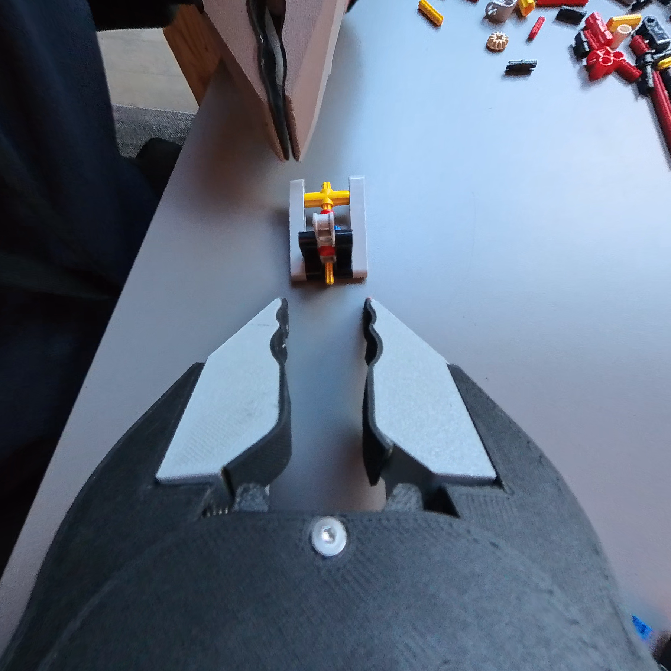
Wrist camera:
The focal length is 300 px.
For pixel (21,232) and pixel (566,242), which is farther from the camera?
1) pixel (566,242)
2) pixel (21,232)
1)
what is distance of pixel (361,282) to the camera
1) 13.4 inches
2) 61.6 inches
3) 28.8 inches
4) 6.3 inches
4)
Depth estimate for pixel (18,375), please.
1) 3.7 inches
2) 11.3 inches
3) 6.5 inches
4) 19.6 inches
3)
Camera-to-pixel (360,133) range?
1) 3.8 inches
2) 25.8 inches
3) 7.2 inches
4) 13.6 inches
3)
